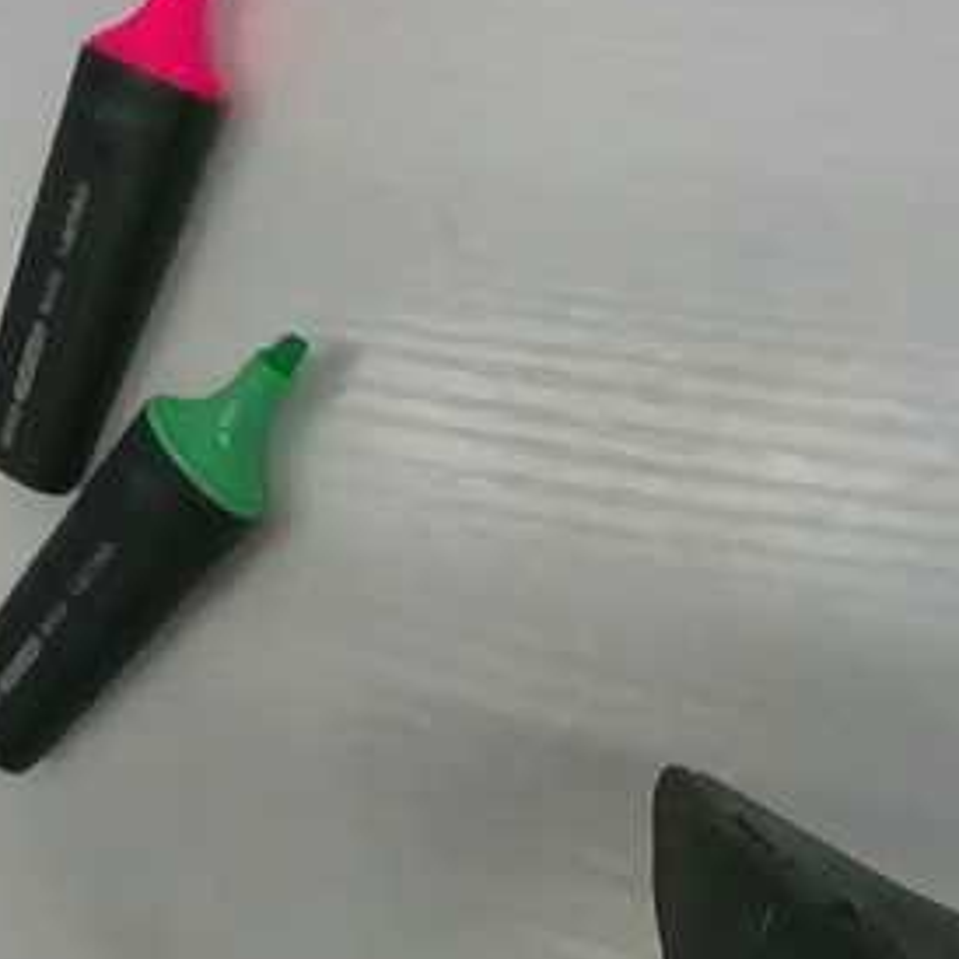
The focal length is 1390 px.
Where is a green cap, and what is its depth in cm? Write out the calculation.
Location: (215, 432)
Edges: (157, 397), (272, 428)
Span in pixels = sqrt((272 - 157)**2 + (428 - 397)**2) = 119 px
Real span ~ 2.0 cm
Depth = focal length * real span / span in pixels = 1390 * 2.0 / 119 = 23.4 cm
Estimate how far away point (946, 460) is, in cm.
17.7
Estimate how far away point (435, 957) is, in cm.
22.2
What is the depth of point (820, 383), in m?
0.184
